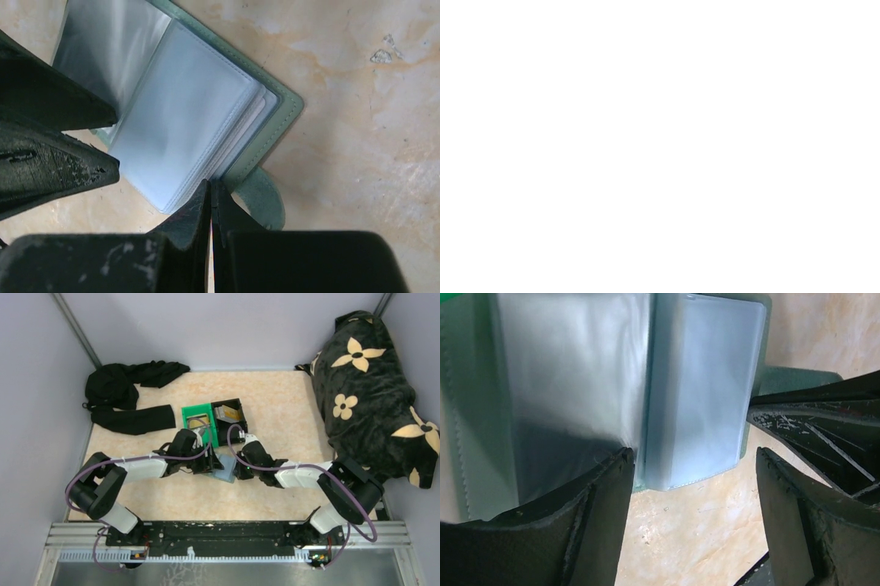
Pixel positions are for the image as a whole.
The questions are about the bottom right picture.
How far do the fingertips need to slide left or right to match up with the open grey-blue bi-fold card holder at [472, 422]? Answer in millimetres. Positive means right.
-75

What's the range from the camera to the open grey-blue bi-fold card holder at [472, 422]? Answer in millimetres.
107

